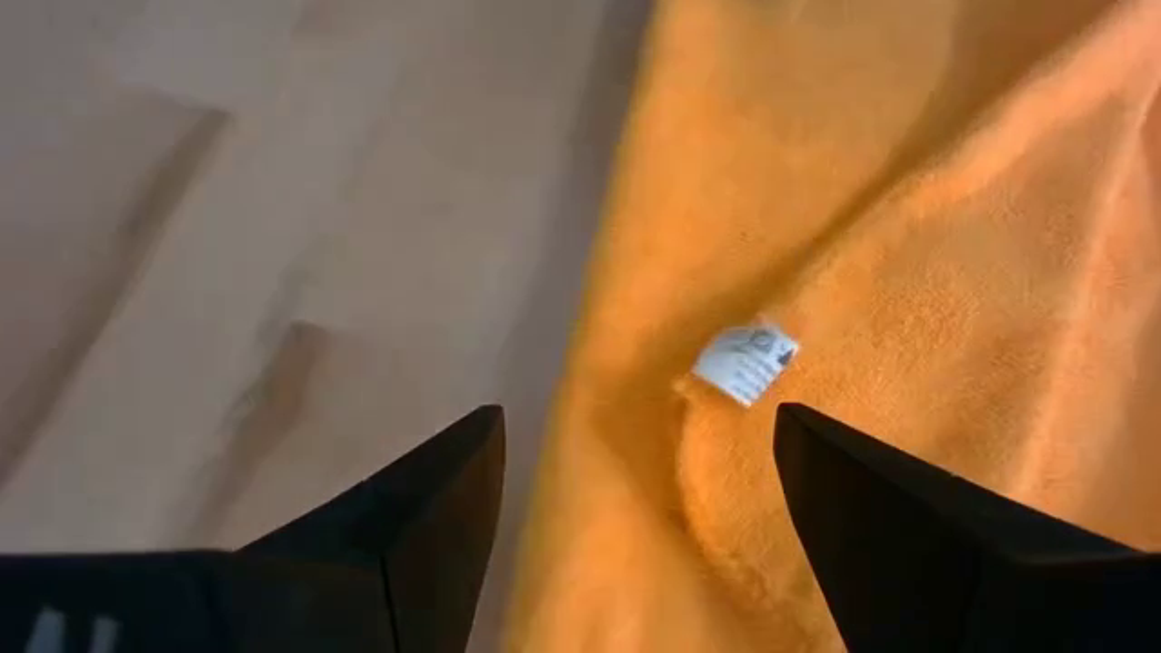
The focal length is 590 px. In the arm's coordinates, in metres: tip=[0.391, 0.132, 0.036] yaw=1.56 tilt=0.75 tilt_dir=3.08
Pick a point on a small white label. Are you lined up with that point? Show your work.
Small white label: at (744, 365)
Spot straight below the gripper: (624, 463)
Error right in the picture ~ 0.028 m
Error up in the picture ~ 0.021 m
Picture right, in the arm's axes = (cos(yaw), sin(yaw)) = (cos(1.56), sin(1.56)) = (0.011, 1.000)
Picture up, in the arm's axes = (-sin(yaw), cos(yaw)) = (-1.000, 0.011)
Move = error right * picture right + error up * picture up = 0.028 * (0.011, 1.000) + 0.021 * (-1.000, 0.011) = (-0.021, 0.028) m
Goal = tip + move = (0.391, 0.132) + (-0.021, 0.028) = (0.370, 0.160) m
Distance to move = sqrt((-0.021)**2 + 0.028**2) = 0.035 m
Lined up (within 0.02 m)? 0.035 >= 0.02, so no
